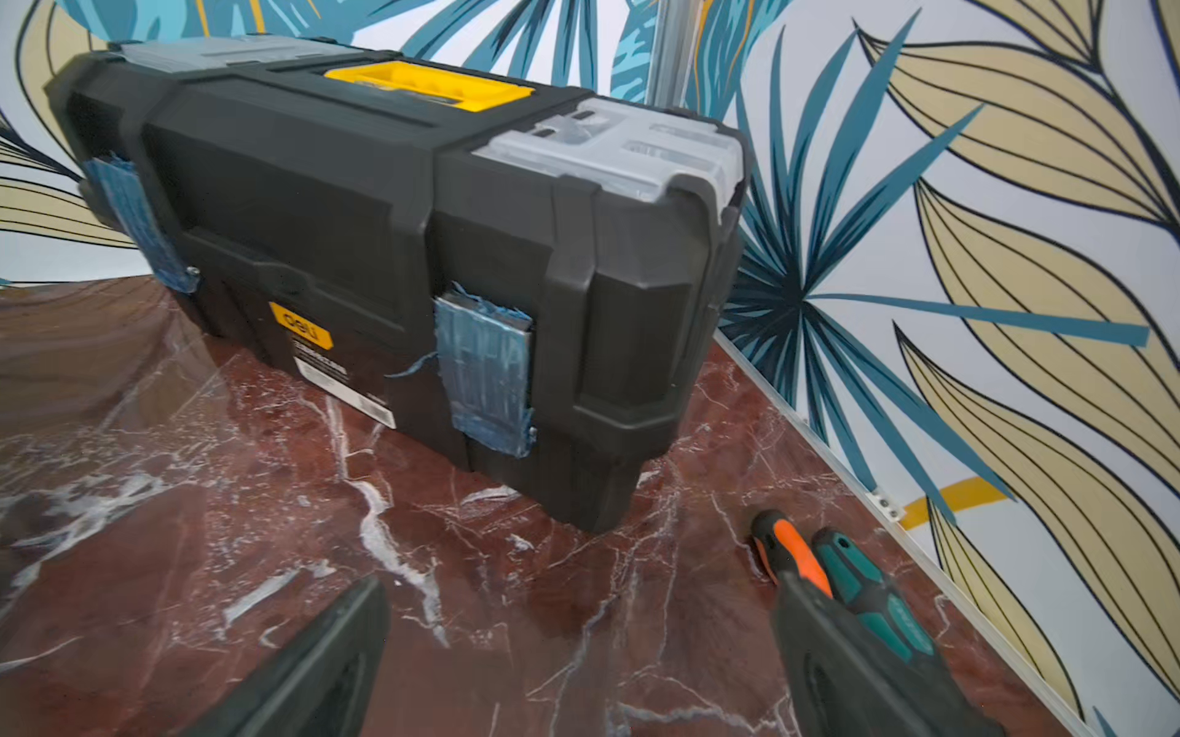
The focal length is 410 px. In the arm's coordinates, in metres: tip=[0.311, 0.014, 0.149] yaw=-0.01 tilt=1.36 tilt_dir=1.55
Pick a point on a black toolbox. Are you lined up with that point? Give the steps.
Black toolbox: at (395, 255)
Spot straight below the gripper: below the picture
Gap right in the picture ≈ -0.078 m
Gap up in the picture ≈ 0.114 m
Picture right, in the arm's axes = (cos(yaw), sin(yaw)) = (cos(-0.01), sin(-0.01)) = (1.000, -0.010)
Picture up, in the arm's axes = (-sin(yaw), cos(yaw)) = (0.010, 1.000)
Move = gap right × picture right + gap up × picture up = -0.078 × (1.000, -0.010) + 0.114 × (0.010, 1.000) = (-0.077, 0.115) m
Target = tip + move = (0.311, 0.014) + (-0.077, 0.115) = (0.234, 0.129) m
Distance to move = √((-0.077)² + 0.115²) = 0.138 m
Lined up (within 0.02 m)? 0.138 ≥ 0.02, so no
